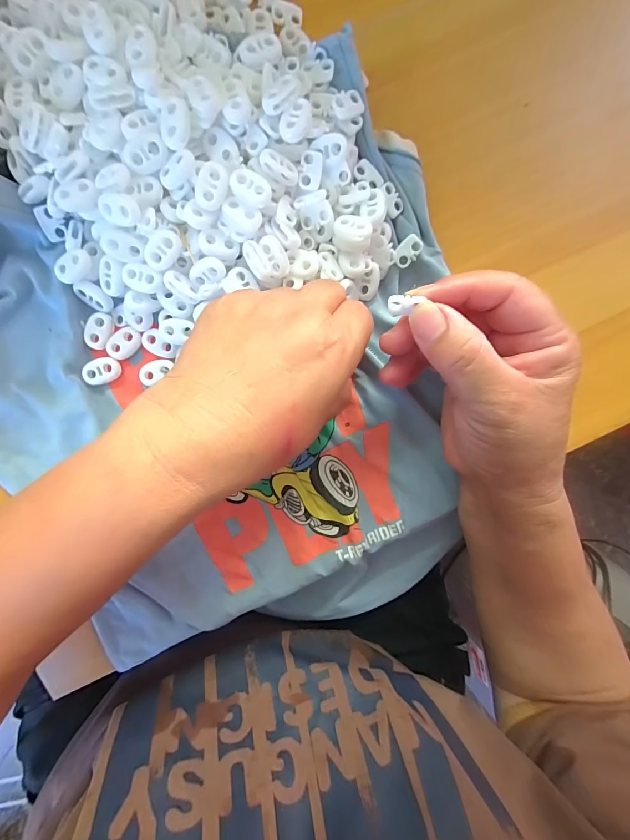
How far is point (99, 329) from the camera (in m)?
0.207
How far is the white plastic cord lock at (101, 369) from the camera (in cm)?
21.2
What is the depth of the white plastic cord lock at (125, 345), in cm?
21.0
